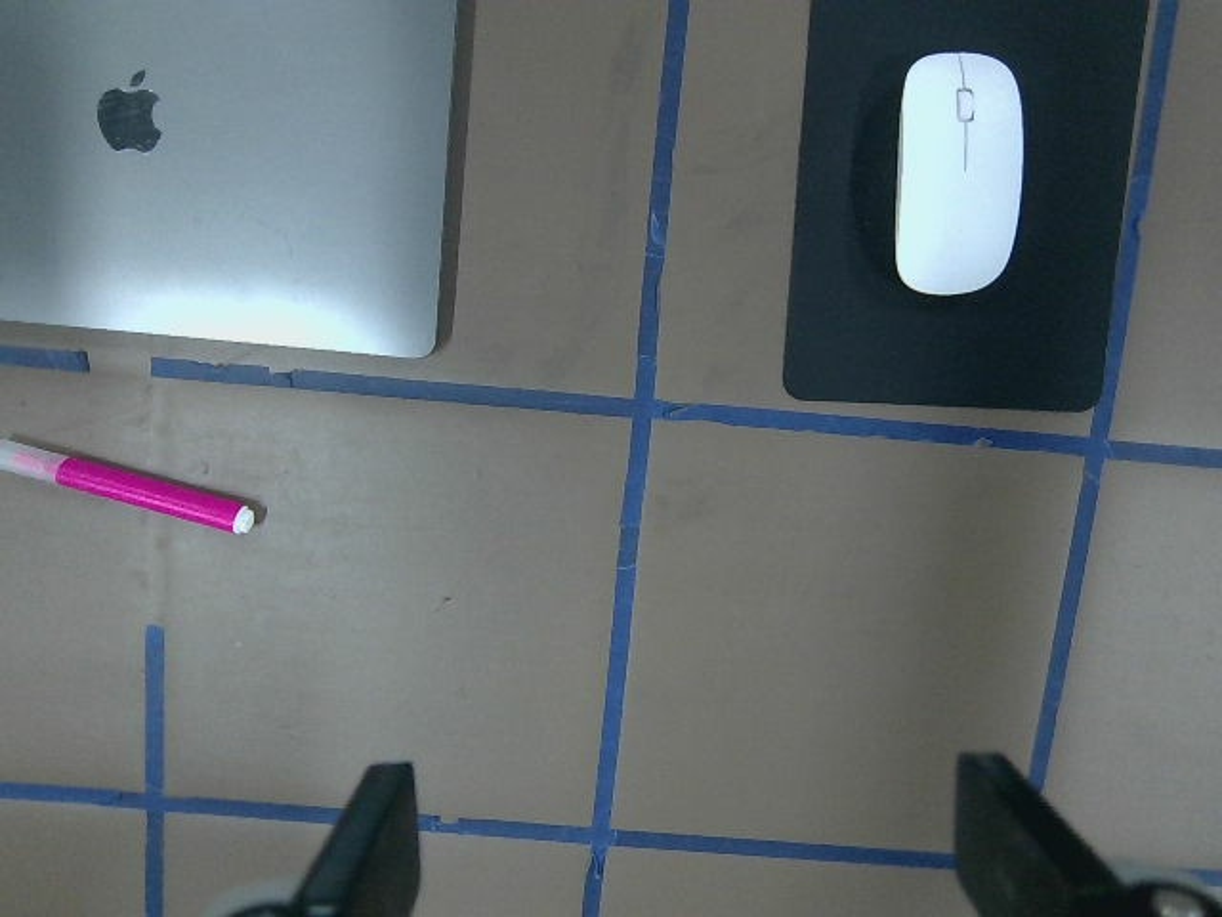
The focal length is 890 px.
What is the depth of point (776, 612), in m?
0.476
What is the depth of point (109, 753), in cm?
48.4
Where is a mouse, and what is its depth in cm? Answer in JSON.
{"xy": [961, 172], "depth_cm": 41.8}
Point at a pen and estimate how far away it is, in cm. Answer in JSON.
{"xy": [123, 484], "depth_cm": 44.9}
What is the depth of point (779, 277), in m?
0.448
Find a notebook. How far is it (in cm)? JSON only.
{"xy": [230, 172], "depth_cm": 43.1}
